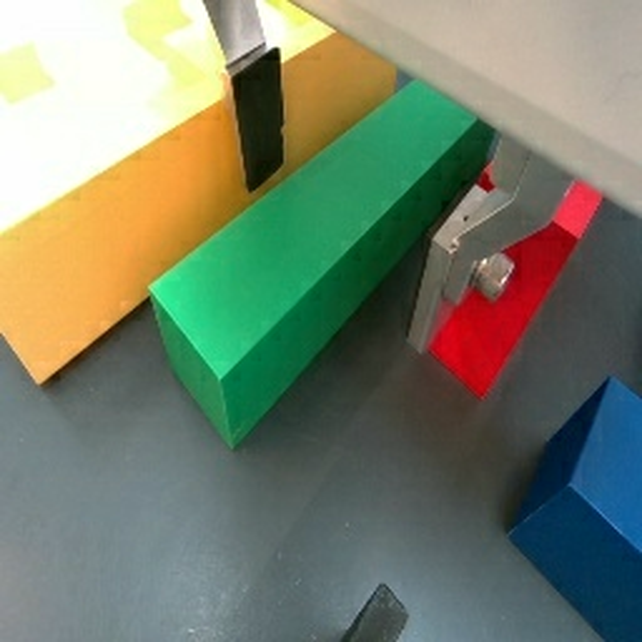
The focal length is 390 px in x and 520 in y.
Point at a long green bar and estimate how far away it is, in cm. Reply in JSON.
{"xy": [239, 317], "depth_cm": 12.2}
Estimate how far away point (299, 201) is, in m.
0.150
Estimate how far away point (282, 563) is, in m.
0.124
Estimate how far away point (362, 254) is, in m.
0.152
